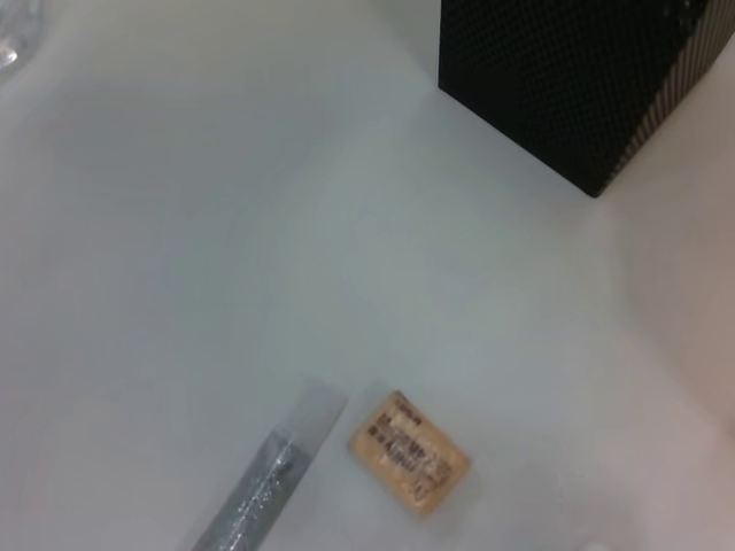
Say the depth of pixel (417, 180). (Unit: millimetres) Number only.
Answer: 243
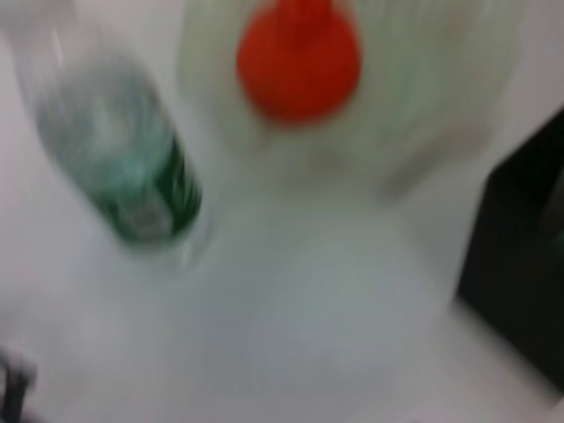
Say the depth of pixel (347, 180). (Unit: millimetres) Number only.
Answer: 356
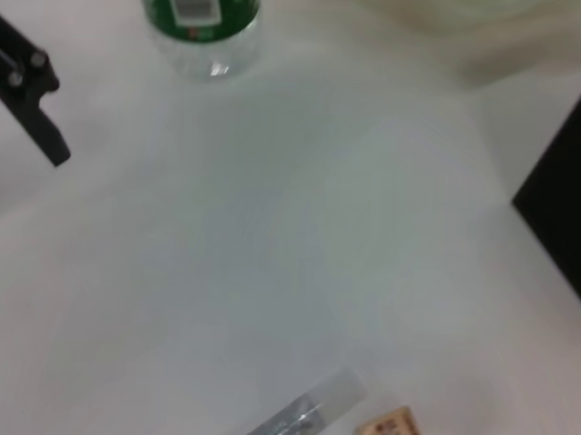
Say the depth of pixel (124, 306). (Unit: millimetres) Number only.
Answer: 261
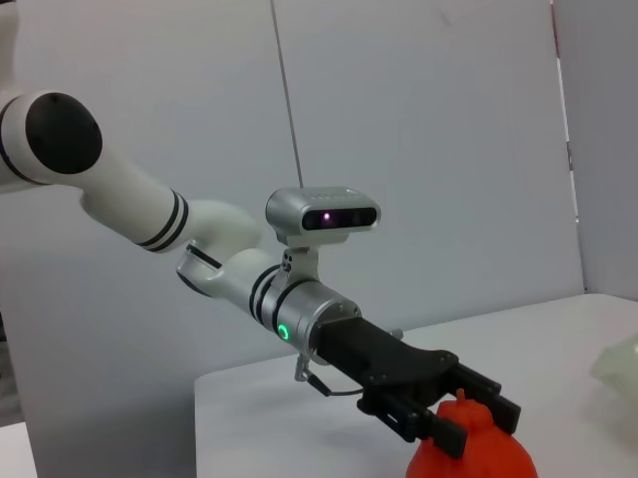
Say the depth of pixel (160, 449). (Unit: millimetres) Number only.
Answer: 904
